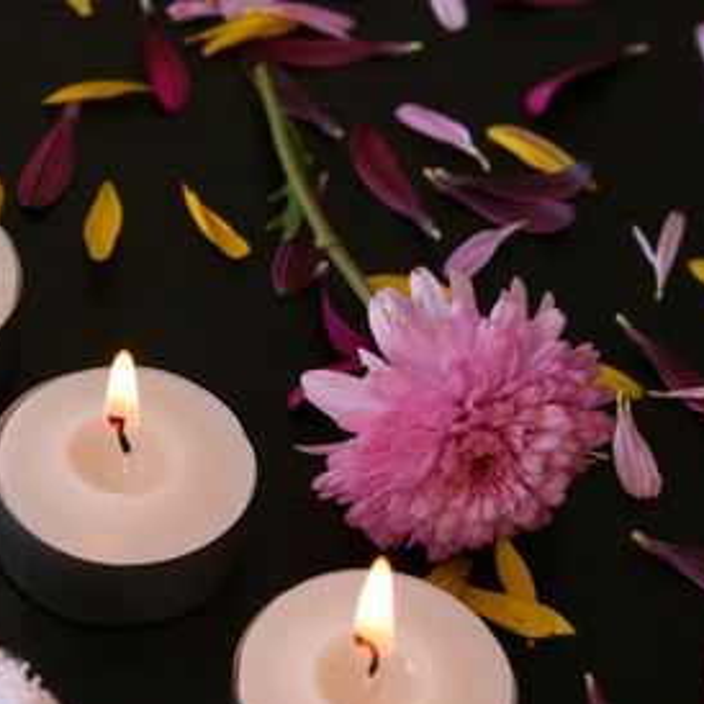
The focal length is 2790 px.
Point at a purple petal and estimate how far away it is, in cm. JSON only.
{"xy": [330, 52], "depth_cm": 47.4}
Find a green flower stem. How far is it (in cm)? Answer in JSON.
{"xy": [304, 186], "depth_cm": 44.3}
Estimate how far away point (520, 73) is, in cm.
47.6
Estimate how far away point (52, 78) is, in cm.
46.8
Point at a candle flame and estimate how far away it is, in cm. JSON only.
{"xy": [376, 607], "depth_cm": 36.7}
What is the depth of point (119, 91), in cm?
46.5
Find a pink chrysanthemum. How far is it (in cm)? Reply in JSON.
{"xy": [458, 420], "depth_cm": 38.6}
